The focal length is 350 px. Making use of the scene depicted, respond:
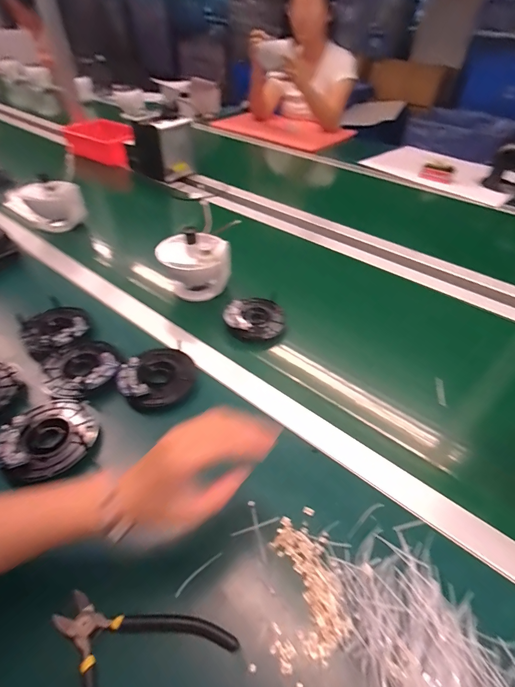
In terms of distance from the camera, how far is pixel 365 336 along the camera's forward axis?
106.5 cm

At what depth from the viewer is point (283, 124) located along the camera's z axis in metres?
1.73

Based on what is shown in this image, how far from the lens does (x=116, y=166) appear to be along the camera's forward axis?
1.12 m

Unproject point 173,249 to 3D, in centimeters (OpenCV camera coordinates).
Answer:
(-14.5, -16.4, 61.1)

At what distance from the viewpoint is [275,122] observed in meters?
1.75

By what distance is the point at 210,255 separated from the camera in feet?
1.90

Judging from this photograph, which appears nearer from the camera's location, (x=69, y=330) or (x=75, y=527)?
(x=75, y=527)

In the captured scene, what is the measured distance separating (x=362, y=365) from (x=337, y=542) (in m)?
0.80

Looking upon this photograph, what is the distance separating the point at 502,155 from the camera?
1.04m

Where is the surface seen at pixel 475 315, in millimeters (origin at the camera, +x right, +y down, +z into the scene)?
(593, -77, 942)

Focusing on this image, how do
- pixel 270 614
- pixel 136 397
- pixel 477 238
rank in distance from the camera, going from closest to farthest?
pixel 270 614 → pixel 136 397 → pixel 477 238

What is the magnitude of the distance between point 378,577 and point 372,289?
804 millimetres

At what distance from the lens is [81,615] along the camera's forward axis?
297 millimetres

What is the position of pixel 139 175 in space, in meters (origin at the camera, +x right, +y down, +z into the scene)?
(-0.392, -0.557, 1.170)

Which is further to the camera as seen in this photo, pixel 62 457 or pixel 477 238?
pixel 477 238

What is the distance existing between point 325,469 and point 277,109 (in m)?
1.83

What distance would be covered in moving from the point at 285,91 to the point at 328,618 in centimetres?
193.7

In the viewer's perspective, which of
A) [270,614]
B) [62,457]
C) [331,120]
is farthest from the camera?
[331,120]

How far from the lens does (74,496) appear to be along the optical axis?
0.28 metres

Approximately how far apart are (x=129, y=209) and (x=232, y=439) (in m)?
1.29

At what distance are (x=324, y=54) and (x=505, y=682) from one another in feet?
6.84

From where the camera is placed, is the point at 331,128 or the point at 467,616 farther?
the point at 331,128

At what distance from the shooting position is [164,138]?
3.231 ft
